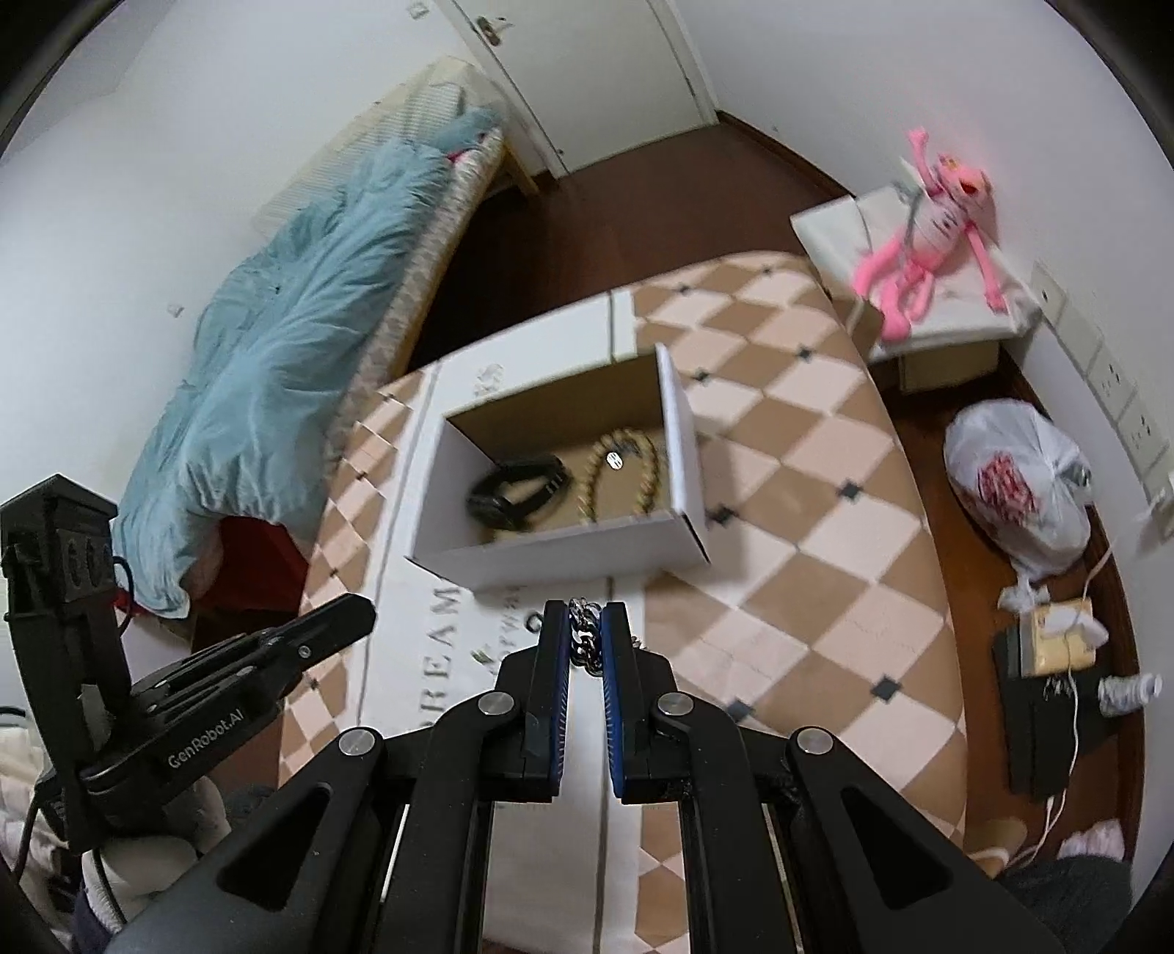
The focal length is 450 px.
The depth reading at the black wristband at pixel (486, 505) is 32.2cm.
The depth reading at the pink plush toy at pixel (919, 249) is 52.3cm.
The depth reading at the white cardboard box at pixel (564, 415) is 32.7cm.
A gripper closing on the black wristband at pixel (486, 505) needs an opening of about 7.6cm.
